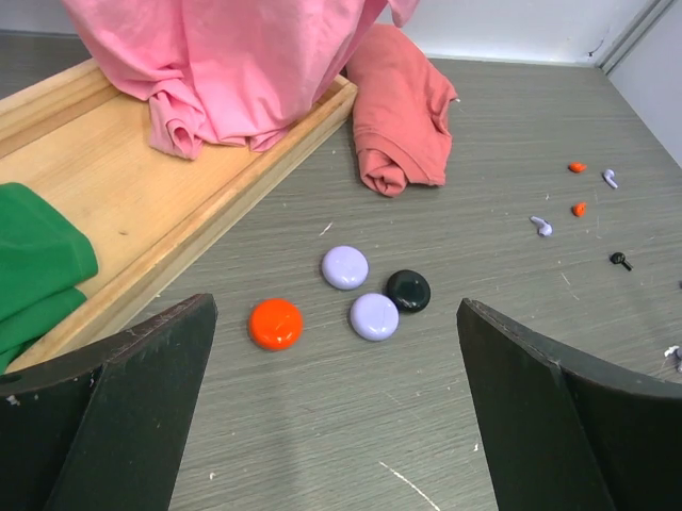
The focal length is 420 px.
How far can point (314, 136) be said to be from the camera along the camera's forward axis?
503mm

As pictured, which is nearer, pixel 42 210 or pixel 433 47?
pixel 42 210

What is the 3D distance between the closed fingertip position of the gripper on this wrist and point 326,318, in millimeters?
276

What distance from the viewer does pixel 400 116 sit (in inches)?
21.10

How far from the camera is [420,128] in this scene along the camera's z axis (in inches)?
21.46

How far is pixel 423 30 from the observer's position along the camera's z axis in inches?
27.53

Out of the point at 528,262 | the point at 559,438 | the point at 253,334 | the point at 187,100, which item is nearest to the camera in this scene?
the point at 559,438

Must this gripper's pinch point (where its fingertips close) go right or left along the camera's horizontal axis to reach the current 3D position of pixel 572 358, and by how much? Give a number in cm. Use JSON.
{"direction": "right", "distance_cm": 5.3}

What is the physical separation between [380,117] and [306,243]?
19.6 centimetres

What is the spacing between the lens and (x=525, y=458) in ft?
0.314

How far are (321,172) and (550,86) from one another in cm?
51.9

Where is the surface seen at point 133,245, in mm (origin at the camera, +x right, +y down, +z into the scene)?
(-202, -12, 405)

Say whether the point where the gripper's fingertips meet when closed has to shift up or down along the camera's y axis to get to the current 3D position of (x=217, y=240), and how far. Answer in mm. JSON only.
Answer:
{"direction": "up", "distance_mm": 35}

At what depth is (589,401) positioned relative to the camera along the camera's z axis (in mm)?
72

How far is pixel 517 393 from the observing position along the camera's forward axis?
10.1cm

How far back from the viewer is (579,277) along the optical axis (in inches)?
21.03

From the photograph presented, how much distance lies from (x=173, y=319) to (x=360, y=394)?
0.305 m

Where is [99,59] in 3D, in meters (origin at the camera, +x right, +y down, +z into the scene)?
(-0.255, -0.209, 0.436)

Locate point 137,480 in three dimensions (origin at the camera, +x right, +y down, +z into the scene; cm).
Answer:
(-4.6, 5.1, 9.3)

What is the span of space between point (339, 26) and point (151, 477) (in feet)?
1.362

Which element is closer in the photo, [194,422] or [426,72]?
[194,422]

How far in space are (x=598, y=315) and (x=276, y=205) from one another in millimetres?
413

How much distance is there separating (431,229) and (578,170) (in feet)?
1.001

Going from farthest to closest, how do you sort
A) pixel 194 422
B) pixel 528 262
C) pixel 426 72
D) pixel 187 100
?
pixel 426 72 → pixel 528 262 → pixel 187 100 → pixel 194 422

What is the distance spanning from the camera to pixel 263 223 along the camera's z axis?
1.510 ft

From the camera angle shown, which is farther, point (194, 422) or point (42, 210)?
point (42, 210)

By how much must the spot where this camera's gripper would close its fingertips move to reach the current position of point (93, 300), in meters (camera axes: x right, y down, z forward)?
(-0.193, 0.017, 0.176)
